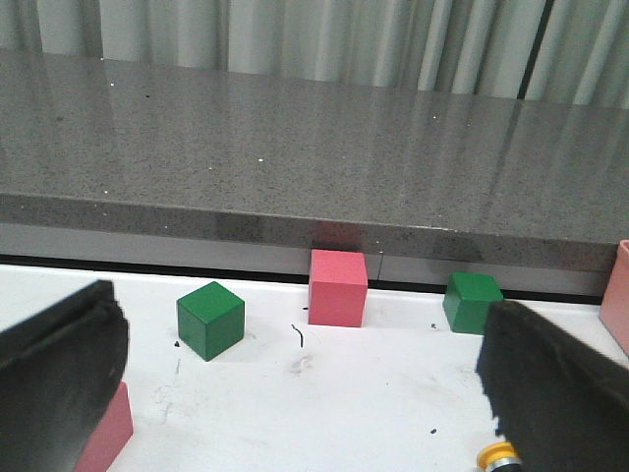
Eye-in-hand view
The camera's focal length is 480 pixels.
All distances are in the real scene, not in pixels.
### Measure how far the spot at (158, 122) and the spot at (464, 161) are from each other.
Around 18.6 inches.

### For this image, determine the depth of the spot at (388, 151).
It's 28.8 inches away.

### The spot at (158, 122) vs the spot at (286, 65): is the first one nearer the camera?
yes

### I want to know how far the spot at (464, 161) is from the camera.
Somewhere near 28.6 inches.

